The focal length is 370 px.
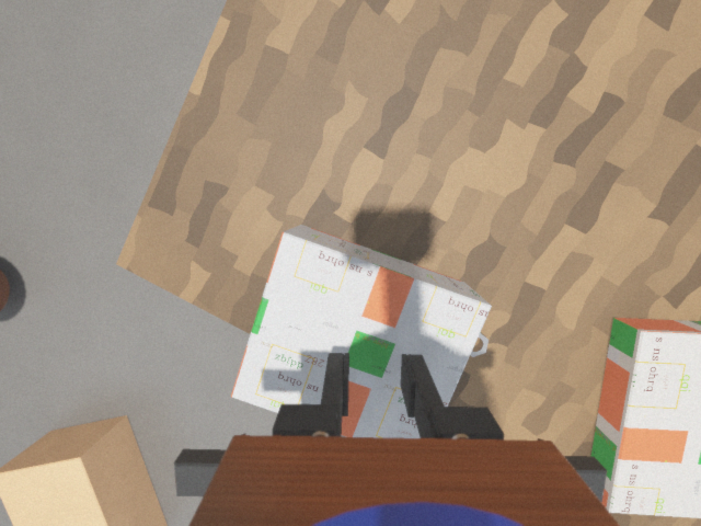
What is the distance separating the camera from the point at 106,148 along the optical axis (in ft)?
0.641

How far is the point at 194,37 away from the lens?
7.24 inches

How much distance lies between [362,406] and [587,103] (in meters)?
0.181

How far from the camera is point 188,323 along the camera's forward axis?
211mm

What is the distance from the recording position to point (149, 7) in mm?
182

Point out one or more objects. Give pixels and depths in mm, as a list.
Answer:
- nut (480, 346): 200 mm
- block (81, 479): 188 mm
- box (358, 321): 158 mm

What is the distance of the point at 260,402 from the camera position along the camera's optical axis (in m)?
0.166

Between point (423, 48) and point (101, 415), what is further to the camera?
point (101, 415)

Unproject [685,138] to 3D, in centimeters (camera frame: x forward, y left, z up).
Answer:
(18.1, -16.5, 6.1)

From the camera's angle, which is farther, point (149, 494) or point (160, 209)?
point (149, 494)

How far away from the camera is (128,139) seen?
0.194 m

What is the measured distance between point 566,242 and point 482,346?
2.77 inches

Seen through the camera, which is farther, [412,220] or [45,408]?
[45,408]

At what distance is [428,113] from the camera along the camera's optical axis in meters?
0.185

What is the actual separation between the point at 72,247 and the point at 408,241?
187mm

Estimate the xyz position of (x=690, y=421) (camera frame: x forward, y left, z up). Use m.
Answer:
(0.184, -0.170, -0.079)

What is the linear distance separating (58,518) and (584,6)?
14.48 inches

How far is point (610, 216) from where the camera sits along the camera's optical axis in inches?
7.45
